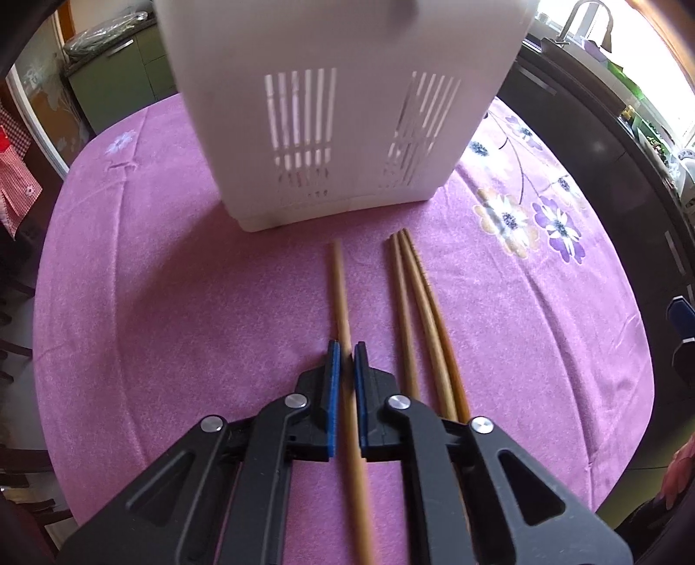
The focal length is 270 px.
Measured from the camera, the point at (x=149, y=255) is 0.140 m away.
Of the point at (x=243, y=134) and the point at (x=486, y=394), the lower depth value goes to the point at (x=243, y=134).
A string stretched from the point at (x=160, y=239) to the point at (x=149, y=255) would measure 0.013 m.
The point at (x=160, y=239) sits 0.144 m from the camera.
Looking through the camera, the point at (x=540, y=337) is about 0.143 m away.
Seen from the camera, the point at (x=536, y=218) lies at a depth of 0.184 m.
Along the camera's viewing axis, the point at (x=364, y=93) is 0.081 m out.
